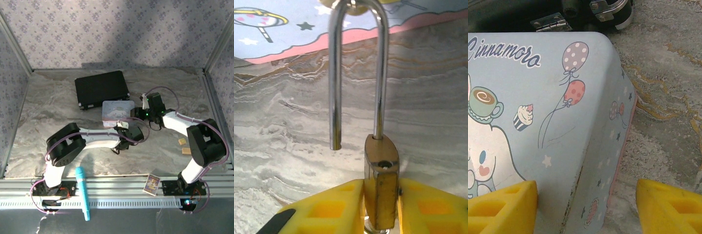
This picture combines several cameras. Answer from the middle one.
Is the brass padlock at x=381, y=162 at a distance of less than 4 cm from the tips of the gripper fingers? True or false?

True

